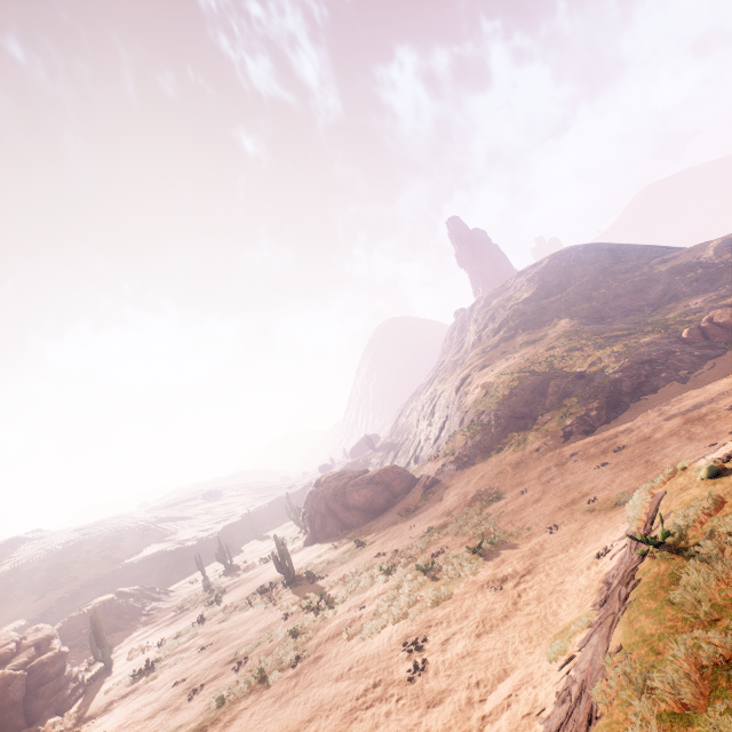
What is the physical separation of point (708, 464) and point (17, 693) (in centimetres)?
2842

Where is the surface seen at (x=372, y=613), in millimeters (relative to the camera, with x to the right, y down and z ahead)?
(229, 9033, 13352)

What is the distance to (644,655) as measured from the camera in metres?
3.49

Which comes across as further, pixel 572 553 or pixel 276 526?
pixel 276 526

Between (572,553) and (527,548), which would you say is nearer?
(572,553)

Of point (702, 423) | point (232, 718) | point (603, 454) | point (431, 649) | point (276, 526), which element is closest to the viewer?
point (431, 649)

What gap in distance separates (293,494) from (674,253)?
75853 mm

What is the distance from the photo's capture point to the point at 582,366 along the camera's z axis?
3117 centimetres

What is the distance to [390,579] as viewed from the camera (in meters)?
15.7

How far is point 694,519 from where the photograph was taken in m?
4.87

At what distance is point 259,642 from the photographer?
50.9ft

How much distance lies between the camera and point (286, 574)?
22.5m

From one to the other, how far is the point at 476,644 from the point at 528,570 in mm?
3284

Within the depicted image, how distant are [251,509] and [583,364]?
2685 inches

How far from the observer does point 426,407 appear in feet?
196

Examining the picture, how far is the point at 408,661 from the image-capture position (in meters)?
9.58

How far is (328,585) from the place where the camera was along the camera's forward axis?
1859 cm

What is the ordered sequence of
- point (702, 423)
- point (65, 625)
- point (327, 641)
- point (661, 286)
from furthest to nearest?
point (661, 286)
point (65, 625)
point (702, 423)
point (327, 641)

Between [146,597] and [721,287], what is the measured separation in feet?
222

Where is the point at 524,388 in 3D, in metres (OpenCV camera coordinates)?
(13.81, 1.94, 31.91)

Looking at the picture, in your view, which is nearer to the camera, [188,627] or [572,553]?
[572,553]

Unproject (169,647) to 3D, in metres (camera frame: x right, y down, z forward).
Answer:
(-11.10, 15.95, 20.70)

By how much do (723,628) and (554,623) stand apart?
627 cm
